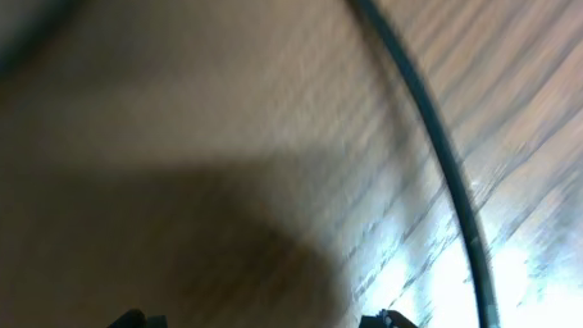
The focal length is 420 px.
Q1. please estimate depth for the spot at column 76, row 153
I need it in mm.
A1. It's roughly 110 mm from the lens.

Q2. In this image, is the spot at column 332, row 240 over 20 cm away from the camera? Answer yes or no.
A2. No.

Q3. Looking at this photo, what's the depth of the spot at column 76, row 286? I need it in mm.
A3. Around 109 mm.

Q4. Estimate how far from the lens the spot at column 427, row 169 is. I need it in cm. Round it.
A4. 11 cm from the camera.

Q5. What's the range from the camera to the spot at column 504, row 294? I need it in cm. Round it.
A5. It's 11 cm away.

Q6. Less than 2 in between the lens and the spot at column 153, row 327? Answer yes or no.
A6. No.

